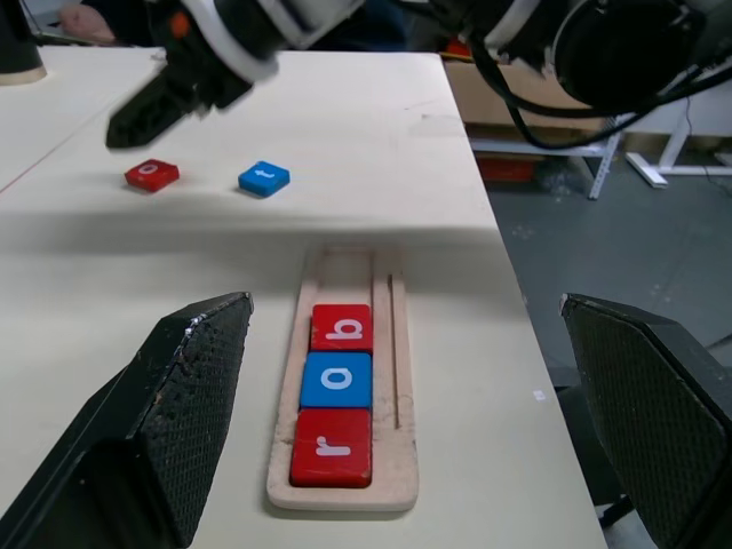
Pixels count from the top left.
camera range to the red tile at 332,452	18.1 cm
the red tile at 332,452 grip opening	3.1 cm
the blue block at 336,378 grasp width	3.1 cm
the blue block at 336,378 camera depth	20.9 cm
